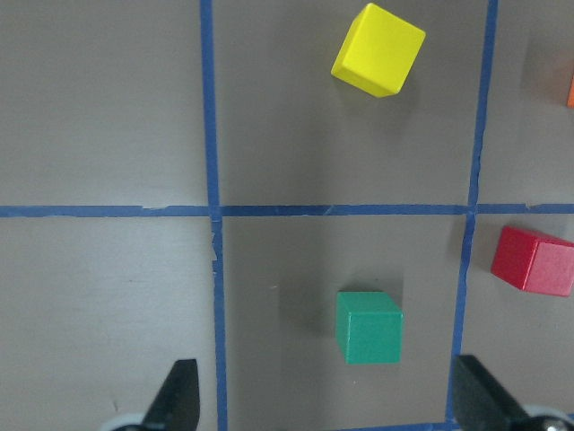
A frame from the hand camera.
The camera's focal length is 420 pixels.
[request] Camera distance of the green block at column 369, row 319?
[reply] approx. 0.356 m
[request] Are my finger tips less than 0.1 m off from the yellow block at column 381, row 45?
[reply] nope
[request] How far is the red block at column 533, row 260 from the end of the gripper fingers?
[reply] approx. 0.284 m
[request] Sideways distance, fingertips to the green block at column 369, row 319?
[reply] 0.055 m to the right
